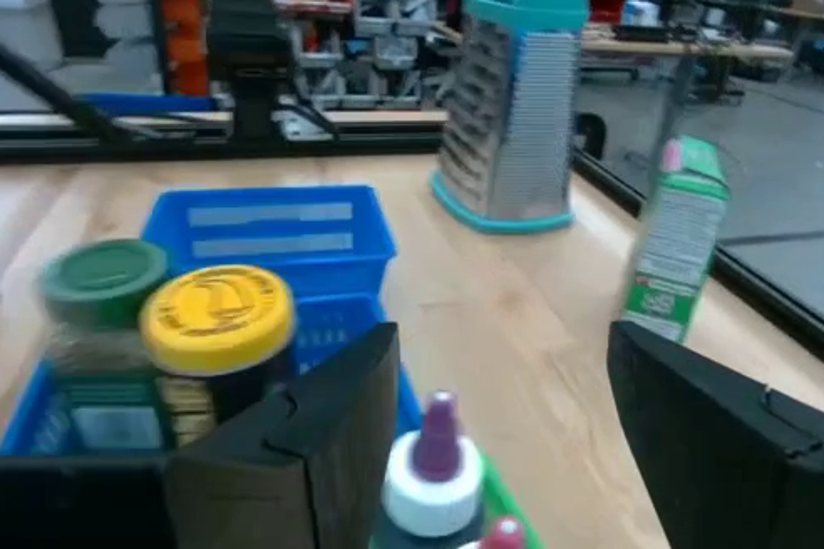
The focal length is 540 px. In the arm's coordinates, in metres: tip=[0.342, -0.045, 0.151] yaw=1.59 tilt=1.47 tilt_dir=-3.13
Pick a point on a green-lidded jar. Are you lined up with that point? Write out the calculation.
Green-lidded jar: at (103, 282)
Where the gripper would land, going straight down: below the image
Gap right in the image ≈ -0.135 m
Gap up in the image ≈ 0.082 m
Image right, in the arm's axes = (cos(yaw), sin(yaw)) = (cos(1.59), sin(1.59)) = (-0.019, 1.000)
Image up, in the arm's axes = (-sin(yaw), cos(yaw)) = (-1.000, -0.019)
Move = gap right · image right + gap up · image up = -0.135 · (-0.019, 1.000) + 0.082 · (-1.000, -0.019) = (-0.079, -0.137) m
Target = tip + move = (0.342, -0.045) + (-0.079, -0.137) = (0.263, -0.182) m
Distance to move = √((-0.079)² + (-0.137)²) = 0.158 m
Lined up (within 0.02 m)? 0.158 ≥ 0.02, so no
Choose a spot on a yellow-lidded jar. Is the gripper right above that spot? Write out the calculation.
Yellow-lidded jar: at (213, 318)
Where the gripper would land, going straight down: below the image
Gap right in the image ≈ -0.089 m
Gap up in the image ≈ 0.065 m
Image right, in the arm's axes = (cos(yaw), sin(yaw)) = (cos(1.59), sin(1.59)) = (-0.019, 1.000)
Image up, in the arm's axes = (-sin(yaw), cos(yaw)) = (-1.000, -0.019)
Move = gap right · image right + gap up · image up = -0.089 · (-0.019, 1.000) + 0.065 · (-1.000, -0.019) = (-0.063, -0.090) m
Target = tip + move = (0.342, -0.045) + (-0.063, -0.090) = (0.279, -0.135) m
Distance to move = √((-0.063)² + (-0.090)²) = 0.110 m
Lined up (within 0.02 m)? 0.110 ≥ 0.02, so no
